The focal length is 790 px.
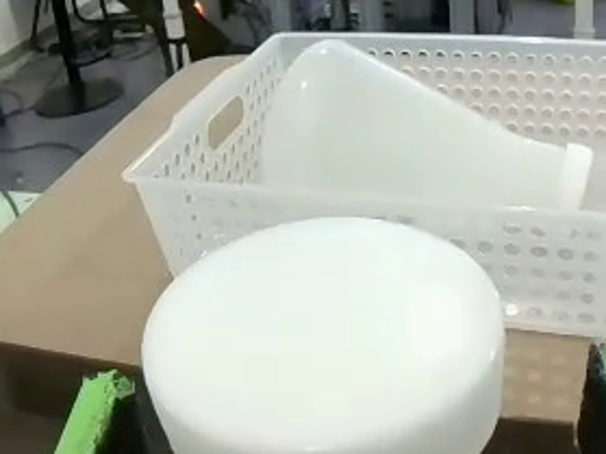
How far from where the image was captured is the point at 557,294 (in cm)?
33.5

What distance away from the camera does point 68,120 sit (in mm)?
3003

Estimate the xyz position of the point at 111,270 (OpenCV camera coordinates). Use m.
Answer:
(-0.113, 0.026, 0.455)

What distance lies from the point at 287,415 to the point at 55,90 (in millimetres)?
3458

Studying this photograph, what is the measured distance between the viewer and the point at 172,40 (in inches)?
97.10

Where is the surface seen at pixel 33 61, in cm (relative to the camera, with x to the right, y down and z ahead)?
(-133.5, -80.1, 367.0)

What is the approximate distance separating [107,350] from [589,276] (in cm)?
23.6

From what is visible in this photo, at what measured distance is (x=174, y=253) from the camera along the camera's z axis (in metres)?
0.409

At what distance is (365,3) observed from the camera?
221.0 centimetres

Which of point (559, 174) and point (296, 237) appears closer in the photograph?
point (296, 237)

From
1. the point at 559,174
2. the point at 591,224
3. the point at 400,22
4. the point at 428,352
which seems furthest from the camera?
the point at 400,22

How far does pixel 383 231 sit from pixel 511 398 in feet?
0.749

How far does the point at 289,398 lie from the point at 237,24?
3.135m

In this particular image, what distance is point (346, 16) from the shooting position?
2.454 meters

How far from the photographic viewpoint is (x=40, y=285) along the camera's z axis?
447mm

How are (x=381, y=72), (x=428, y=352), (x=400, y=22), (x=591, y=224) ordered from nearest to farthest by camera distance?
(x=428, y=352)
(x=591, y=224)
(x=381, y=72)
(x=400, y=22)

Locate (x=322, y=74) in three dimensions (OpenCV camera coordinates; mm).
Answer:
(10, -82, 421)

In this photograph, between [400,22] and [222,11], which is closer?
[400,22]

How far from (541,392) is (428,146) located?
0.138m

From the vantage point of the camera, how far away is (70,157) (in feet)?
8.902

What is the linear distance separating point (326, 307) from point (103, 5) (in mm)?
3920

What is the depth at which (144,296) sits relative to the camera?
429mm

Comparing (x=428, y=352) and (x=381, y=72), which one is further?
(x=381, y=72)
